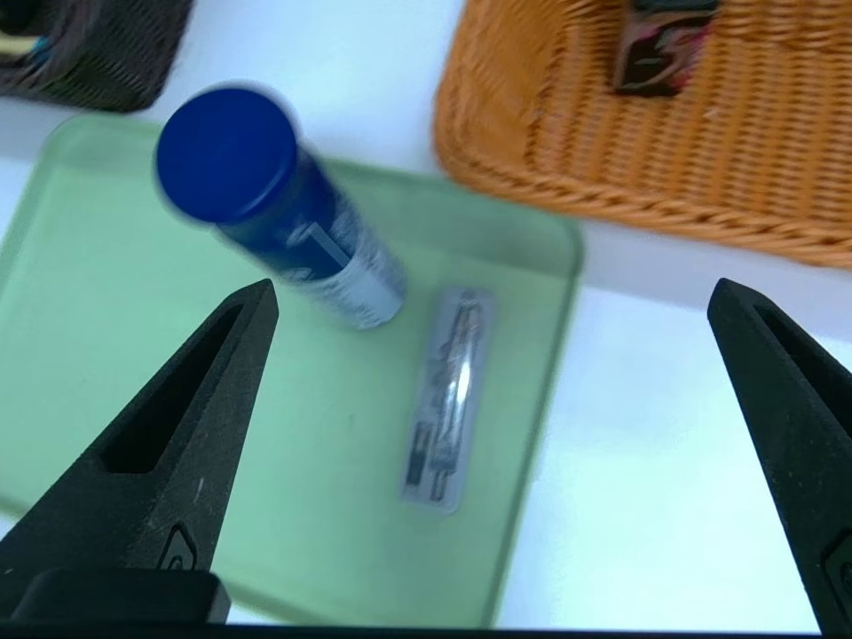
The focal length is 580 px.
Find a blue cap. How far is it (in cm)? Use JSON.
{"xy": [229, 145], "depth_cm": 18.3}
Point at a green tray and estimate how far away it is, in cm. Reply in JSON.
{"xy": [335, 556], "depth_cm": 32.1}
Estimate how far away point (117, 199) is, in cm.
39.6
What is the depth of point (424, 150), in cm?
37.0
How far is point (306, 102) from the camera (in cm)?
39.2
